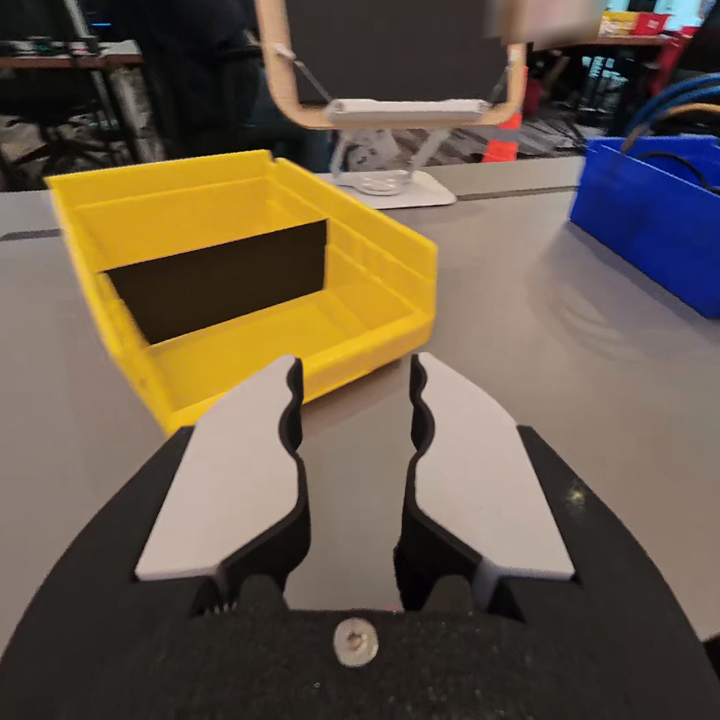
Looking at this photo, is the surface at [711, 53] or the blue bin at [683, 249] farther from where the picture was taken?
Answer: the surface at [711, 53]
Checking: how far is the yellow bin at [254, 288] from my camera right now, in cm?
Answer: 35.8 cm
the surface at [543, 266] vs the surface at [530, 354], which is further away
Answer: the surface at [543, 266]
depth of the surface at [408, 549]
In cm, please.
Answer: 7.4 cm
